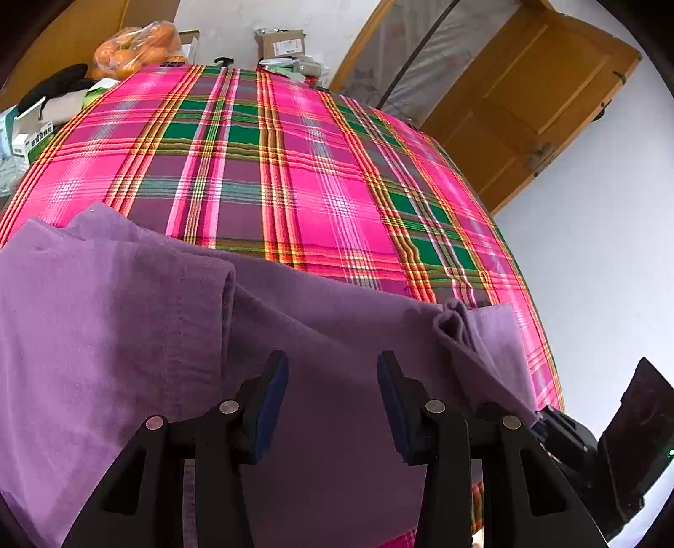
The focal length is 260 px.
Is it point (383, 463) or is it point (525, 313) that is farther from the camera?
point (525, 313)

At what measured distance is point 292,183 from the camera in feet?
0.77

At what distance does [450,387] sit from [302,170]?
24.8cm

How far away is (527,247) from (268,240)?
1.42 metres

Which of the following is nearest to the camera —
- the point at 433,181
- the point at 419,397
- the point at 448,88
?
the point at 419,397

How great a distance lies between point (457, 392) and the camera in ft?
0.59

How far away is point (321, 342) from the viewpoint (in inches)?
5.97

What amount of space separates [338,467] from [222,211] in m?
0.20

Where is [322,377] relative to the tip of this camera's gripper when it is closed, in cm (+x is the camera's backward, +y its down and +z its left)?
(-1.3, 1.6, 0.8)

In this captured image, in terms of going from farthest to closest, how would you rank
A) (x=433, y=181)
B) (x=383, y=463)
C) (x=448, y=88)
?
(x=448, y=88) > (x=433, y=181) > (x=383, y=463)

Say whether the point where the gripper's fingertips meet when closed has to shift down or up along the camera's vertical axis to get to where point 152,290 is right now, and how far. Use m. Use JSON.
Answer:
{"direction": "up", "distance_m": 0.035}

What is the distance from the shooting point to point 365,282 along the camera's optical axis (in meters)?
0.21

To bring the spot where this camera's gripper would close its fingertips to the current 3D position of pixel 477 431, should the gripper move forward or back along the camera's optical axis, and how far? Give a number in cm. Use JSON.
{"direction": "back", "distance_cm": 6.4}

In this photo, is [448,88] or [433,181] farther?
[448,88]

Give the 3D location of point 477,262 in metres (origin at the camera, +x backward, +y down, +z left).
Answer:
(-0.325, -0.038, -0.199)

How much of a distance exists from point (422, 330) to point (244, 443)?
0.16 m

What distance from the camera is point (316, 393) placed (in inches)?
5.47

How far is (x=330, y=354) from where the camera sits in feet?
0.50

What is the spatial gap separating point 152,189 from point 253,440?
0.21 metres

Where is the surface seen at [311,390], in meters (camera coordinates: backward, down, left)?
(-0.139, 0.057, 0.013)

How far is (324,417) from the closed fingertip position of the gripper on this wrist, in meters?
0.04

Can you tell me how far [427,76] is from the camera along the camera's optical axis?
4.147 ft

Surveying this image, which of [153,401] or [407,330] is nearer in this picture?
[153,401]

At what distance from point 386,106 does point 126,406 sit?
2.01 meters

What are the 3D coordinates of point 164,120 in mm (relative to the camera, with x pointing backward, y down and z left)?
(-205, -198, 201)

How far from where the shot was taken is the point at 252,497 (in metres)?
0.10

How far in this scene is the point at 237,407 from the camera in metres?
0.07
